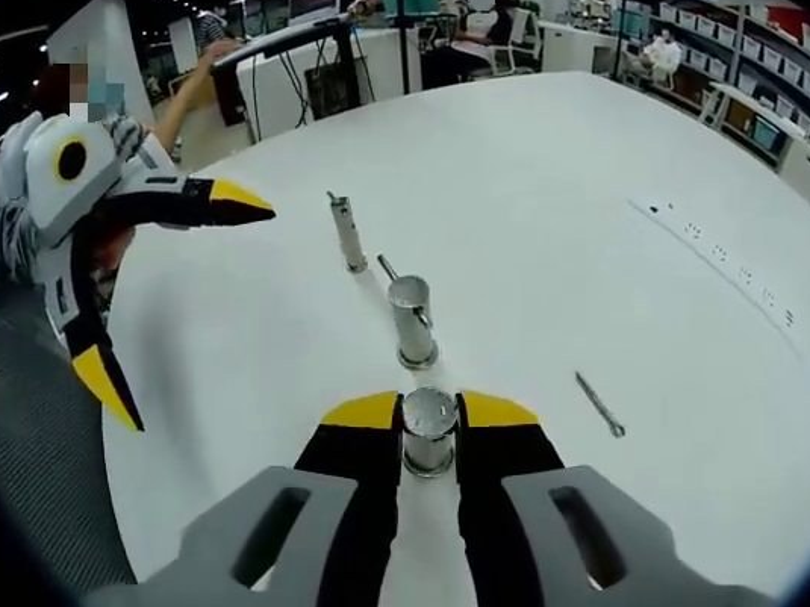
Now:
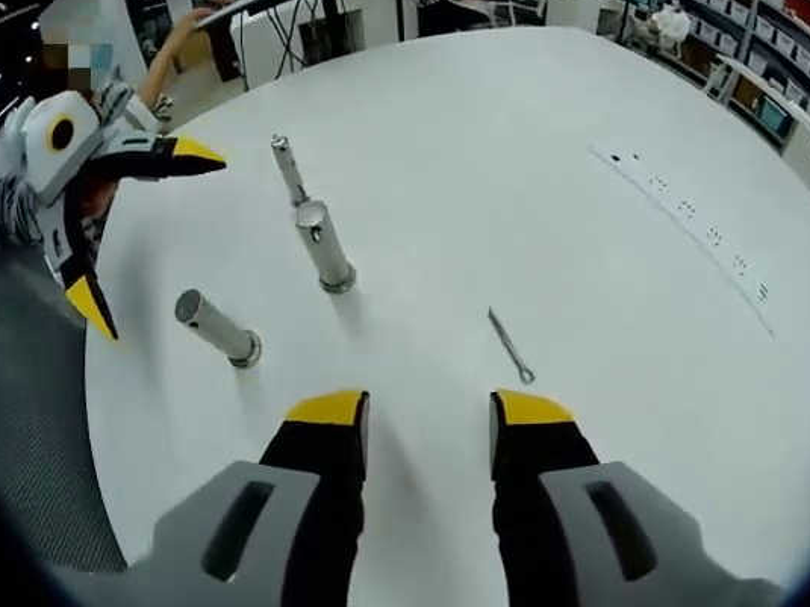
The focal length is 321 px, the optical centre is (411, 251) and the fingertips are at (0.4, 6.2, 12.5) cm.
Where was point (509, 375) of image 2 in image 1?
[598, 430]
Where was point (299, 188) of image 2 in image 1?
[360, 253]
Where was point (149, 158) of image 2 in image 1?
[178, 201]
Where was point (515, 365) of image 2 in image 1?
[605, 420]
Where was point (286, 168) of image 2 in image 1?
[345, 230]
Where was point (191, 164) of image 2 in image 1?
[231, 211]
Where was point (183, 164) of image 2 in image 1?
[221, 211]
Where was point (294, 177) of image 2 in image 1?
[354, 241]
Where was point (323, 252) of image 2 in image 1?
[416, 330]
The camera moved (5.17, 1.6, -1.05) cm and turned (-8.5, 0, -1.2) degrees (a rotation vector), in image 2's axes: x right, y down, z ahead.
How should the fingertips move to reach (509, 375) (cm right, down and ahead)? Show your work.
Same point in image 1: (598, 430)
Lens distortion: too large to triangulate
Depth ≈ 16.7 cm
Right of the camera ≈ 5.6 cm
Down from the camera ≈ 7.0 cm
From the fingertips = (right, down, depth) - fingertips = (5.6, 7.0, 16.7) - (0.4, 6.2, 12.5) = (5.2, 0.8, 4.2) cm
Between the fingers? no
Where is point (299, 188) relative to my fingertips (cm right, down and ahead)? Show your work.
Same point in image 1: (360, 253)
Lens distortion: too large to triangulate
Depth ≈ 24.9 cm
Right of the camera ≈ -9.3 cm
Down from the camera ≈ -5.2 cm
From the fingertips = (right, down, depth) - fingertips = (-9.3, -5.2, 24.9) - (0.4, 6.2, 12.5) = (-9.7, -11.4, 12.4) cm
Between the fingers? no
